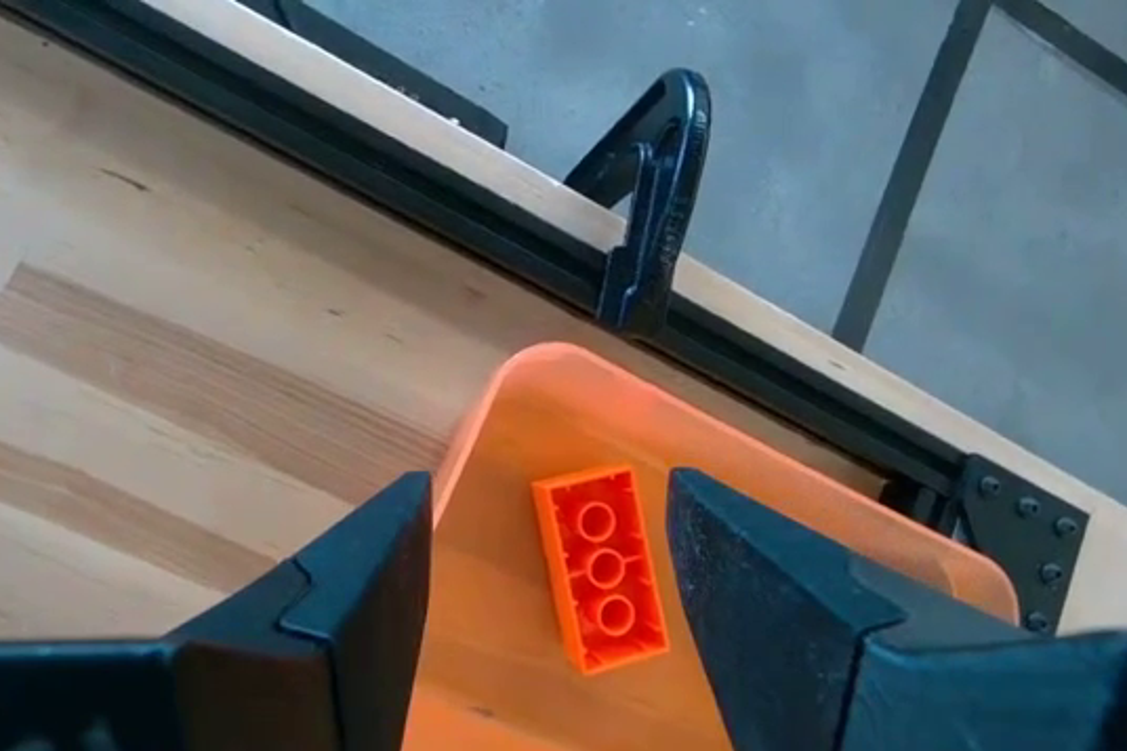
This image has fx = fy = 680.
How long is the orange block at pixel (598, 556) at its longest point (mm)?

That's around 67 millimeters.

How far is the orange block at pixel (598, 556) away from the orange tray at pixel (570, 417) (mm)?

The distance is about 50 millimeters.

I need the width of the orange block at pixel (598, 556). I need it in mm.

Around 35 millimeters, I'd say.

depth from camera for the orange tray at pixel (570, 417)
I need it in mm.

Close to 253 millimeters.

